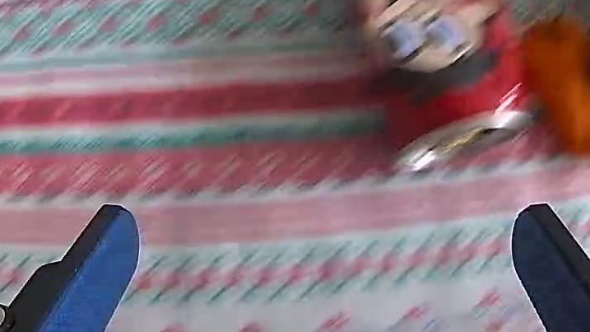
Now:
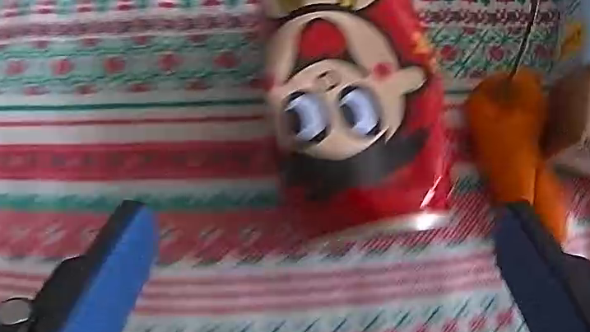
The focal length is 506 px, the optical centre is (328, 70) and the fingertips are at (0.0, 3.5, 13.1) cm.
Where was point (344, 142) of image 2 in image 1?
[434, 58]
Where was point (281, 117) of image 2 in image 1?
[379, 42]
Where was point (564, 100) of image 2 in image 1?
out of view
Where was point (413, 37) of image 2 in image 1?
out of view
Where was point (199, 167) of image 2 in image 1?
[297, 100]
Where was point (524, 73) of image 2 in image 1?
[567, 18]
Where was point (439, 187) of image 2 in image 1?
[515, 93]
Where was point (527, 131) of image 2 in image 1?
[575, 63]
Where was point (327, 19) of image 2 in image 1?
out of view
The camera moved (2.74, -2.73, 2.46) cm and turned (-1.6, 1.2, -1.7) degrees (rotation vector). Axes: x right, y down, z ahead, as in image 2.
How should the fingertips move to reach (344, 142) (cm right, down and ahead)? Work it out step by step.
In image 1: (434, 58)
Lens distortion: small
Without the rotation = (434, 58) rotated by (1.6, -1.2, 1.7) degrees = (424, 47)
Shift in y = 47 - 142 = -95 px
Pixels from centre = 47 - 70 = -23 px
Depth = (focal length · move down - pixels from centre · move ahead) / shift = (506 · (-2.73) - (-23) · 2.46) / (-95) = (-1381.38 - (-56.58)) / (-95) = -1324.8 / (-95) = 13.9 cm
Right of the camera = (x - centre x) · depth / focal length = (344 - 328) · 13.9 / 506 = 0.4 cm
Down from the camera = (y - centre y) · depth / focal length = (142 - 70) · 13.9 / 506 = 2.0 cm
From the fingertips = (right, down, depth) - fingertips = (0.4, 2.0, 13.9) - (0.0, 3.5, 13.1) = (0.4, -1.5, 0.8) cm
Between the fingers? maybe
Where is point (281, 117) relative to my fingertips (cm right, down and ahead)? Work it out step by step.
In image 1: (379, 42)
Lens distortion: small
Without the rotation = (379, 42) rotated by (1.6, -1.2, 1.7) degrees = (369, 29)
Shift in x = 369 - 281 = 88 px
Pixels from centre = 369 - 328 = 41 px
Depth = (focal length · move right - pixels from centre · move ahead) / shift = (506 · 2.74 - 41 · 2.46) / 88 = (1386.44 - 100.86) / 88 = 1285.58 / 88 = 14.6 cm
Right of the camera = (x - centre x) · depth / focal length = (281 - 328) · 14.6 / 506 = -1.4 cm
Down from the camera = (y - centre y) · depth / focal length = (117 - 70) · 14.6 / 506 = 1.4 cm
From the fingertips = (right, down, depth) - fingertips = (-1.4, 1.4, 14.6) - (0.0, 3.5, 13.1) = (-1.4, -2.1, 1.5) cm
Between the fingers? no
